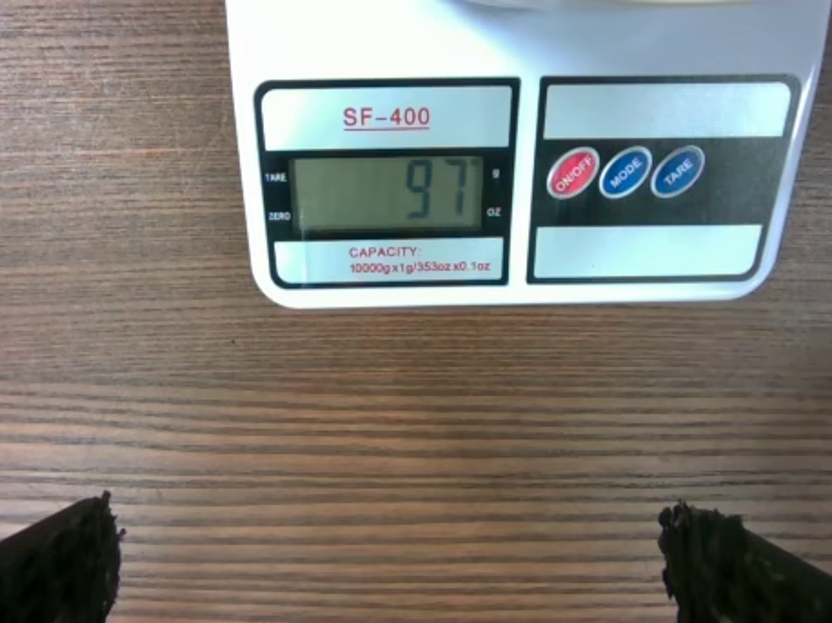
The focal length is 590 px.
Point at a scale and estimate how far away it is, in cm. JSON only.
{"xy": [522, 182], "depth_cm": 16.0}
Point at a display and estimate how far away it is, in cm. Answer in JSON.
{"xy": [389, 191], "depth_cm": 16.0}
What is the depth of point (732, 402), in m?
0.20
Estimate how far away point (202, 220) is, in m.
0.18
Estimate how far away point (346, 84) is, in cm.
15.0
